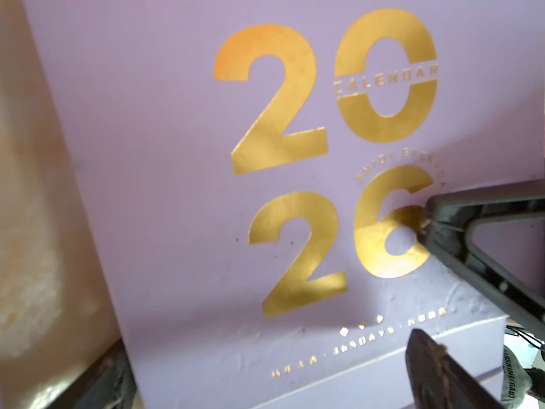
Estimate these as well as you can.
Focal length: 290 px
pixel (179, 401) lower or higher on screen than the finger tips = lower
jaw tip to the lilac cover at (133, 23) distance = 9.4 centimetres
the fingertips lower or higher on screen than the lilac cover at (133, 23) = lower
